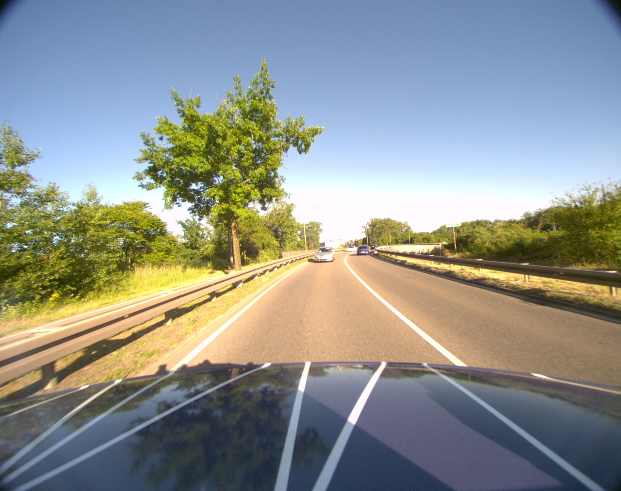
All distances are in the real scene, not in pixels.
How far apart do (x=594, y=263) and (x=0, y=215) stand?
19881 millimetres

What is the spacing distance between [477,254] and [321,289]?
1066 cm

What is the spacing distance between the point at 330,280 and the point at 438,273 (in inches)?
205

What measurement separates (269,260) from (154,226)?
11450 millimetres

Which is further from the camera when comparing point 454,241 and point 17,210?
point 454,241

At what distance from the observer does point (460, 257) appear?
49.6 ft

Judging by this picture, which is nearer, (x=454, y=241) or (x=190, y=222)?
(x=454, y=241)

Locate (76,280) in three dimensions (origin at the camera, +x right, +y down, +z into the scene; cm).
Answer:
(-1069, 160, 1022)

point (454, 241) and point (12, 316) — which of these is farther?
point (454, 241)

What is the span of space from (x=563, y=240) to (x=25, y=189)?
19255 millimetres

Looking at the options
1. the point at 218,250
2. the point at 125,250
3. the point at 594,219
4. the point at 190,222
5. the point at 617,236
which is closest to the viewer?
the point at 617,236

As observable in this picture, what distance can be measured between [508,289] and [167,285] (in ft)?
46.9

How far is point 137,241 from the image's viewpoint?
47.1 ft

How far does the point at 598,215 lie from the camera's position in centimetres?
831

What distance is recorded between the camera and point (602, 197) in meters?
7.87

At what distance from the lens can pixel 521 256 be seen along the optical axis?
11.2 metres

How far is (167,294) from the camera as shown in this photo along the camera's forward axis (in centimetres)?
916

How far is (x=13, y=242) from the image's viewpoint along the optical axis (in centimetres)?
692

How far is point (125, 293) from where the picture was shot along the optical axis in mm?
10930

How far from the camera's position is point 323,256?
71.6ft

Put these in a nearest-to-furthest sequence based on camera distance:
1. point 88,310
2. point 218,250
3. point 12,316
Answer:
point 12,316
point 88,310
point 218,250

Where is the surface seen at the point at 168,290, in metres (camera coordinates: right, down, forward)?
(-6.29, 2.00, 9.94)

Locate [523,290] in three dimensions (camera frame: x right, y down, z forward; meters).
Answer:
(6.16, 1.30, 6.59)
